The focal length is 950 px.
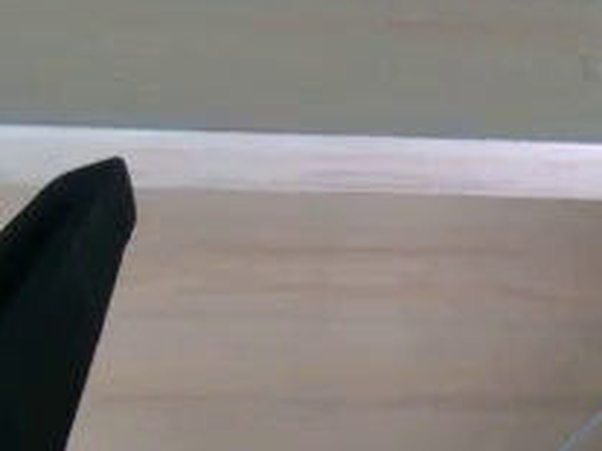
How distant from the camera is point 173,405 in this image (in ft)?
3.347

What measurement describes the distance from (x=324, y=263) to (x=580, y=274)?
9.69 inches

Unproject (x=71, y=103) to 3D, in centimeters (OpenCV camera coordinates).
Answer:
(-6.0, -3.2, 26.4)

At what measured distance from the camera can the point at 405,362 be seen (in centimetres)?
97.1

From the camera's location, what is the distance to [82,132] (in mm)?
253

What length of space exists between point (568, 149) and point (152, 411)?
83.4cm

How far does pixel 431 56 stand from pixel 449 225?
57.7cm

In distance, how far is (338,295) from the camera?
91.6 centimetres

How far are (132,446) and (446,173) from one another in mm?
875

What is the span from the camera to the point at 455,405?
1012mm

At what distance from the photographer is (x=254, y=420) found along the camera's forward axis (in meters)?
1.031

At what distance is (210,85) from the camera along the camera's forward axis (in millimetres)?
274

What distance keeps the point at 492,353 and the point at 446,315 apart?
7.5 cm

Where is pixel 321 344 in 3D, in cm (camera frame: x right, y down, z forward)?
(2.4, 12.0, 95.6)

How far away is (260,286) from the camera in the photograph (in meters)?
0.911

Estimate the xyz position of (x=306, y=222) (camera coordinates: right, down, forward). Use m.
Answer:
(0.008, -0.002, 0.862)

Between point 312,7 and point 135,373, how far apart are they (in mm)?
725

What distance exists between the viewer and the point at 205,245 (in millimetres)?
882
